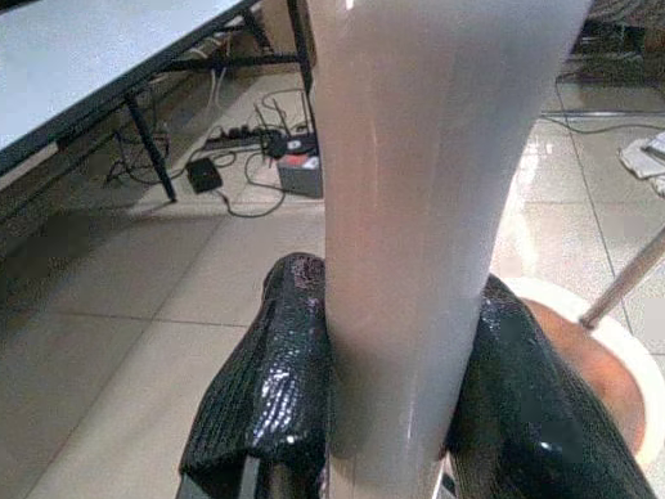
Operator: Which one is more in the foreground, point column 64, row 490 or point column 440, row 440?
Robot: Point column 440, row 440.
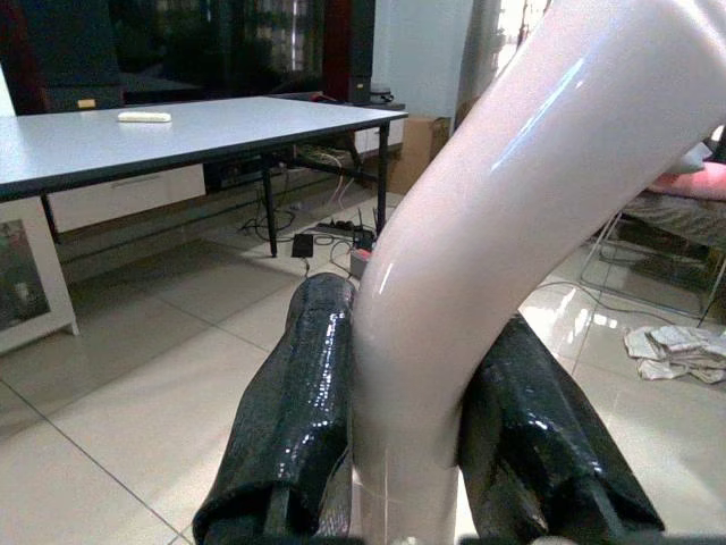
Operator: Which one is more in the foreground, point column 419, row 342 or point column 394, row 523?
Robot: Point column 419, row 342.
